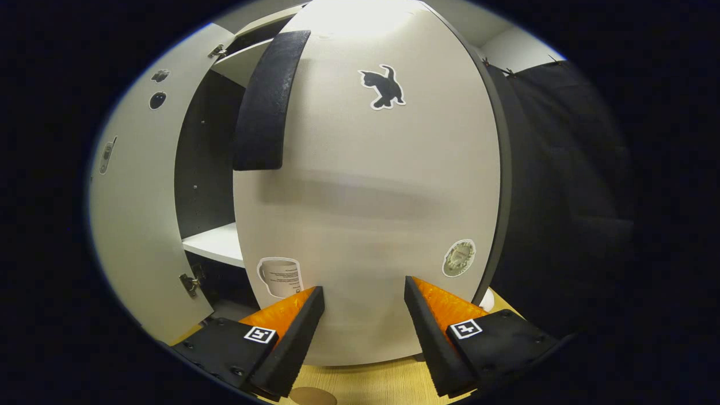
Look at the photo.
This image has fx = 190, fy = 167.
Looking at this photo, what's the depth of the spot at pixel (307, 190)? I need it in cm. 14 centimetres
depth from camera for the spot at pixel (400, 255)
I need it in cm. 15 centimetres
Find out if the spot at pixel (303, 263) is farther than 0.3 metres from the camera Nope
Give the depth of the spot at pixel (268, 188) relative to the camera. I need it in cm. 13 centimetres
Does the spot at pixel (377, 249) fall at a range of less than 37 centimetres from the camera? Yep
